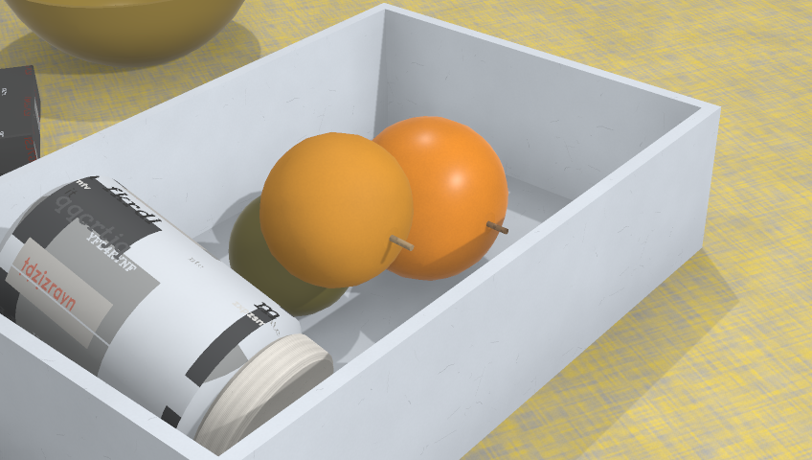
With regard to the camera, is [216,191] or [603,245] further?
[216,191]

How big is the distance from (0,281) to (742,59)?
497mm

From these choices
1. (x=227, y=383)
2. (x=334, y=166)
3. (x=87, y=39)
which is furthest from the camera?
(x=87, y=39)

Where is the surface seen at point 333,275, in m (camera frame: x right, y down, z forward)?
(-0.027, 0.017, 0.451)

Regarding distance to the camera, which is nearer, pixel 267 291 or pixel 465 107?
pixel 267 291

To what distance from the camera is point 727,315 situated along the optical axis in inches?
20.77

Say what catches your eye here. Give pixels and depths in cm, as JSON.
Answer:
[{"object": "jar", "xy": [153, 313], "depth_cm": 40.9}]

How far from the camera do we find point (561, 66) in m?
0.575

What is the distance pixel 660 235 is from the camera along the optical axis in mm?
530

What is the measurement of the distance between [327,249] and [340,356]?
7.6cm

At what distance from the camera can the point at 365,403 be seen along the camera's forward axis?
390mm

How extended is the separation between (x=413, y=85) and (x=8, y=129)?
0.217 metres

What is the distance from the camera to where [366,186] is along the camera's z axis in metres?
0.443

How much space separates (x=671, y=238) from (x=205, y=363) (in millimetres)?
237

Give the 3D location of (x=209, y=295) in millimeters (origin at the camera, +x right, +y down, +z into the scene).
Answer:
(-68, 23, 415)

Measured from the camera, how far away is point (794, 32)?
2.582ft

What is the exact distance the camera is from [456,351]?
42.4cm

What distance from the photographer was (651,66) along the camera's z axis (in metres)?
0.746
